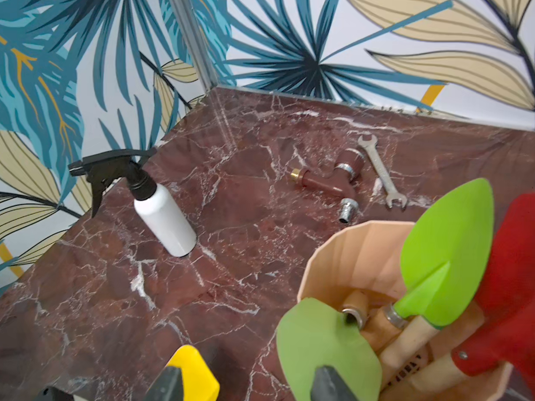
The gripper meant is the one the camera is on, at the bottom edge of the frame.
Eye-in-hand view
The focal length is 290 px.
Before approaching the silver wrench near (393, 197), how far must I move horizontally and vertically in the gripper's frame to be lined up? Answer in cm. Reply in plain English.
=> In gripper coordinates, pointing the fingers straight at the silver wrench near (393, 197) calls for a shift of 20.0 centimeters right and 7.2 centimeters down.
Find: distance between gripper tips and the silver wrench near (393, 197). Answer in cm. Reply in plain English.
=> Straight-line range from the fingertips to the silver wrench: 37.4 centimeters.
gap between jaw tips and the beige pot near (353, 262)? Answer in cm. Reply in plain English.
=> The separation between the fingertips and the beige pot measures 21.9 centimeters.
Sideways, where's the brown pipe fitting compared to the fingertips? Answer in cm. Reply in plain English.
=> The TCP must translate sideways to align with the brown pipe fitting, by 12.6 centimeters right.
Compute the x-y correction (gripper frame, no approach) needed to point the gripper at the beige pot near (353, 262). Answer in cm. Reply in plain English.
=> In the tool frame, pointing the fingers straight at the beige pot near (353, 262) calls for a shift of 10.4 centimeters right and 8.0 centimeters down.
